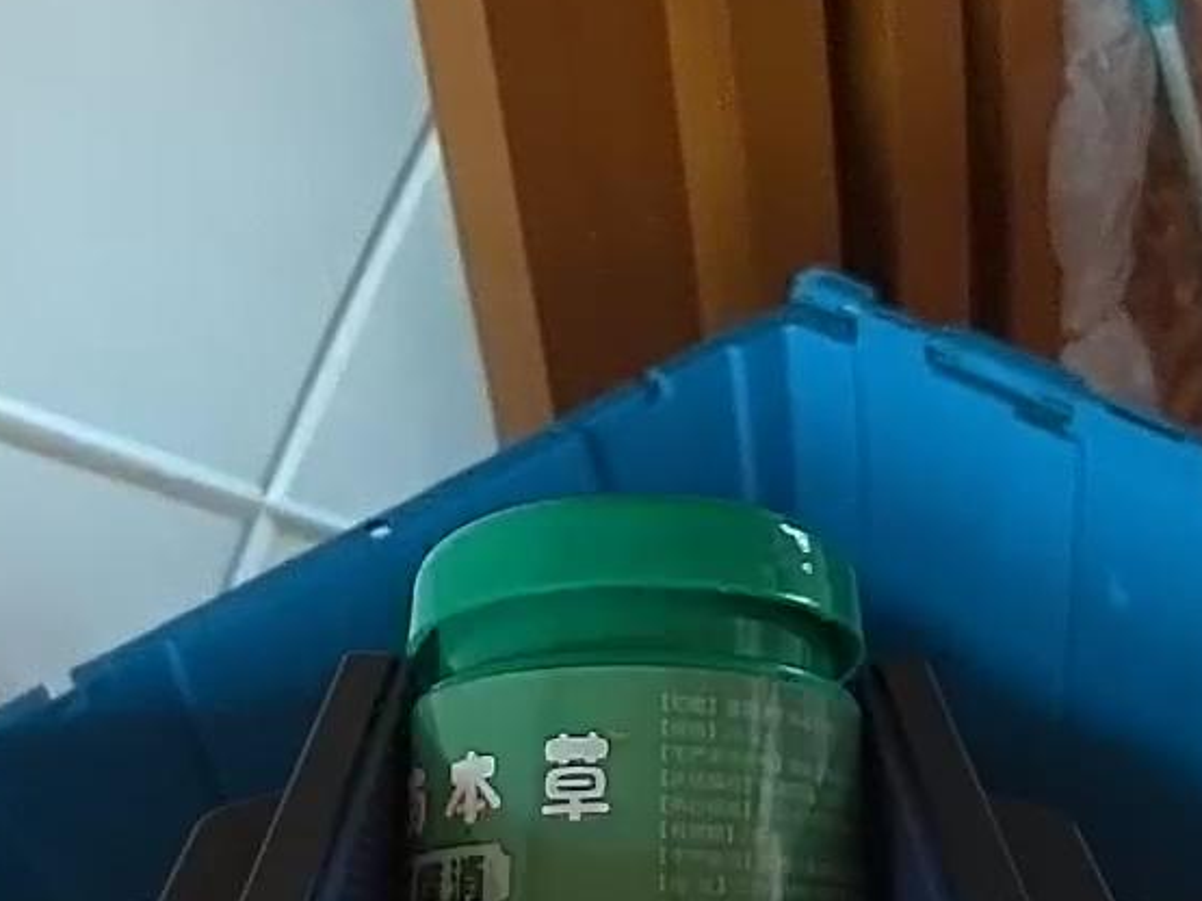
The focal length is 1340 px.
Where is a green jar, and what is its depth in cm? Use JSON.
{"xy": [635, 852], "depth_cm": 9.2}
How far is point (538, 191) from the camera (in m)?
0.68
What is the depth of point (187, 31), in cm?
63.4
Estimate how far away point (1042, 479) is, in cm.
44.3
